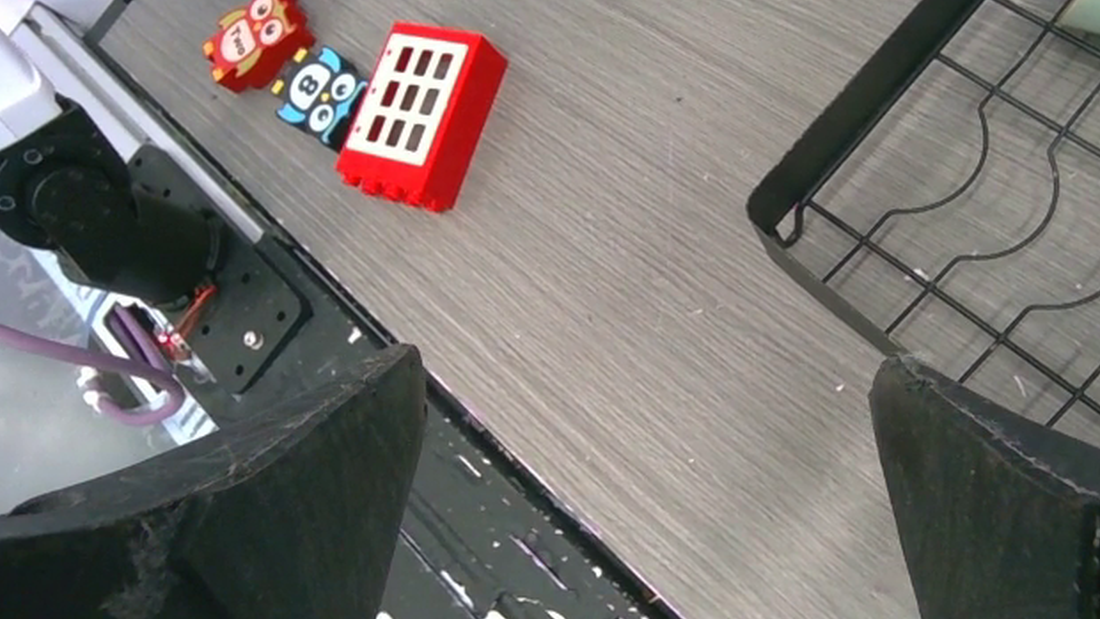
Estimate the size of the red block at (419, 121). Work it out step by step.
Physical span ≈ 10.2 cm
Edge pixels: (389, 200), (454, 31)
Apparent span = √((454 - 389)² + (200 - 31)²) = 181 px
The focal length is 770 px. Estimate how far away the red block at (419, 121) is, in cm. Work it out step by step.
Depth = focal length · physical span / apparent span = 770 · 10.2 / 181 = 43.4 cm
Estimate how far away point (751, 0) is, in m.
0.416
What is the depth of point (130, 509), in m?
0.072
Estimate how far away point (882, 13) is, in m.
0.391
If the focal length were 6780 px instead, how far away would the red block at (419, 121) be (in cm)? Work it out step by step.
Depth = focal length · physical span / apparent span = 6780 · 10.2 / 181 = 382.1 cm
